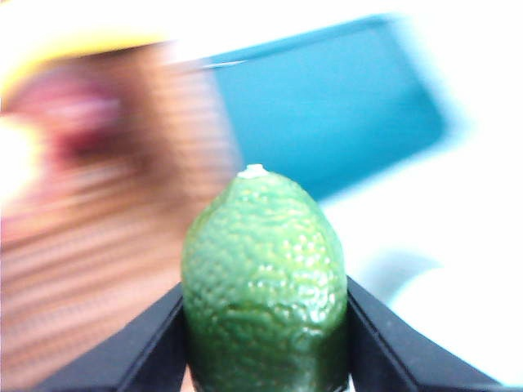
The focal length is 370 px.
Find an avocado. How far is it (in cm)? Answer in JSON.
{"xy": [266, 278], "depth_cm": 8.6}
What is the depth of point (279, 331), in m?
0.084
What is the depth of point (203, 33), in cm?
35.5
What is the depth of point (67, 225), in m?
0.270
